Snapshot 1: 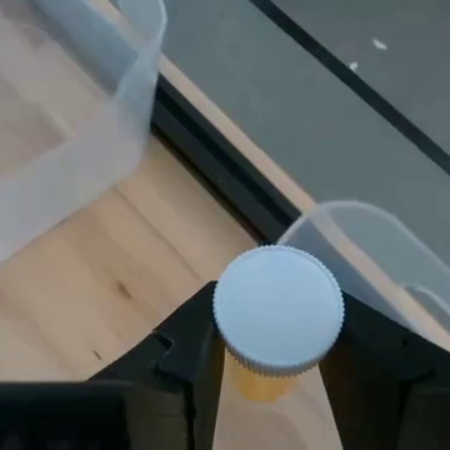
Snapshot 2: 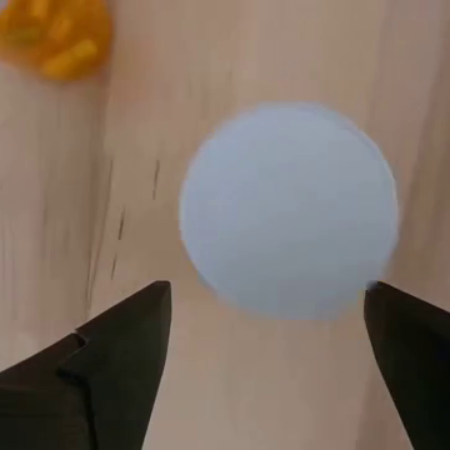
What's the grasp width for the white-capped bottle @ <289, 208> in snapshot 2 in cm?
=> 4 cm
